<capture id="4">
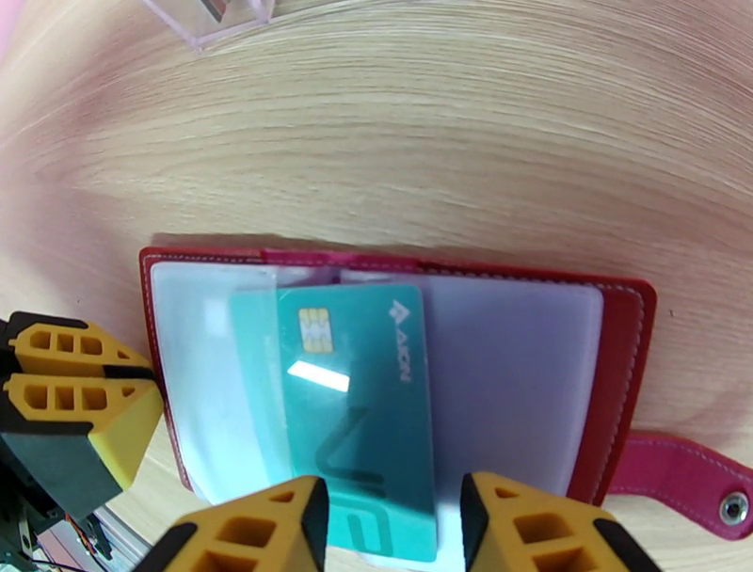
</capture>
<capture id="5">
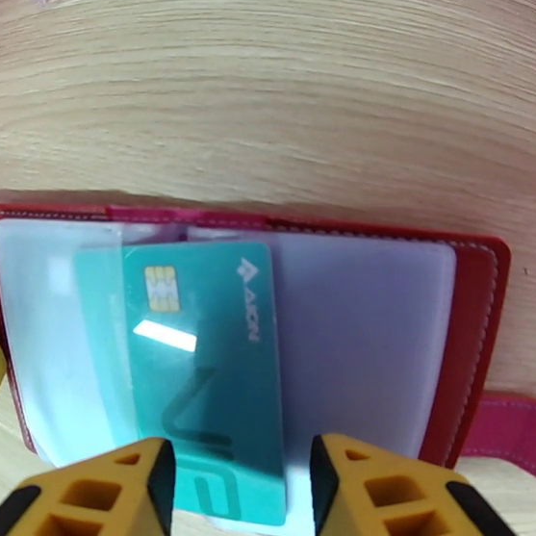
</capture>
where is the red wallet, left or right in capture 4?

right

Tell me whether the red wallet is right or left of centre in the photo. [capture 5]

right

